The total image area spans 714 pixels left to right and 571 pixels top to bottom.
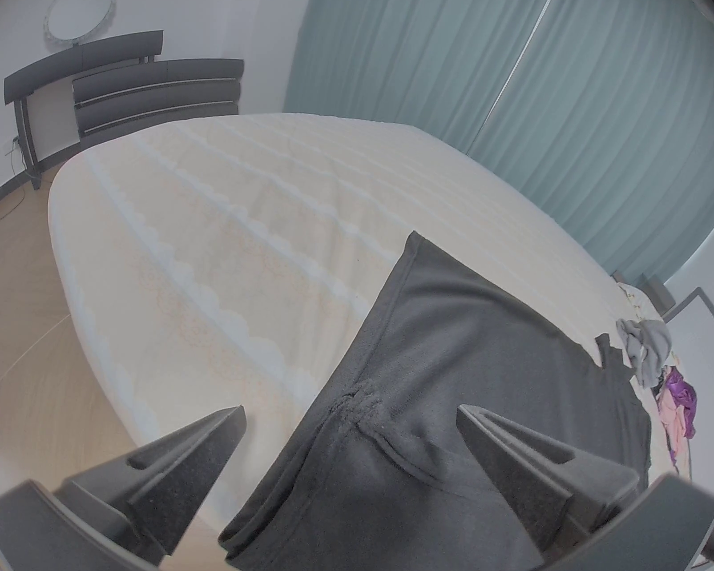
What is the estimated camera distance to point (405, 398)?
0.14 m

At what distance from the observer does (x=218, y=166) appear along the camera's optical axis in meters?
0.24

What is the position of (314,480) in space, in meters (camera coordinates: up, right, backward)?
(-0.097, -0.021, -0.091)

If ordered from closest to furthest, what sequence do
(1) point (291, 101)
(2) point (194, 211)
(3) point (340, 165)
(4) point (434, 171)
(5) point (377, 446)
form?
(5) point (377, 446) < (2) point (194, 211) < (3) point (340, 165) < (4) point (434, 171) < (1) point (291, 101)

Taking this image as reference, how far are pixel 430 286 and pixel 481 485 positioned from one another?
0.535 ft

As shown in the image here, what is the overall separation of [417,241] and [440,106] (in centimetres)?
154.9

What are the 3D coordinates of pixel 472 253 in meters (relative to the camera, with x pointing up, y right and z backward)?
(0.044, 0.155, -0.292)

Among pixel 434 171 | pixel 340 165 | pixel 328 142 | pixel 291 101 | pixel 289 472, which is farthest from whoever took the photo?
pixel 291 101

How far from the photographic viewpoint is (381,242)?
0.24 m

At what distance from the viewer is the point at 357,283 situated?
0.625ft

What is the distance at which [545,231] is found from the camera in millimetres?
631

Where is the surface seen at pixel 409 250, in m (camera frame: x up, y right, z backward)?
(0.037, 0.055, -0.237)

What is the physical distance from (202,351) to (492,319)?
0.795 feet

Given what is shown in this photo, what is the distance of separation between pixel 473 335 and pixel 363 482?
14.8 cm

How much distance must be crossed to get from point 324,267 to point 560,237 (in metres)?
0.99

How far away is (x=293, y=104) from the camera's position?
1.71 metres

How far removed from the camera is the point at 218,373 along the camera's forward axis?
0.369ft

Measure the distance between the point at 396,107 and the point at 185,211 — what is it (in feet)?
5.61

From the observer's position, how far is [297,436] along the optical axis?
10.3 cm

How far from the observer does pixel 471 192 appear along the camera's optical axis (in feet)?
1.69

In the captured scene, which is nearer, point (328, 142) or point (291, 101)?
point (328, 142)

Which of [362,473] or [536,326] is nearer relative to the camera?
[362,473]

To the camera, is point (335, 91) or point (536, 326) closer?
point (536, 326)
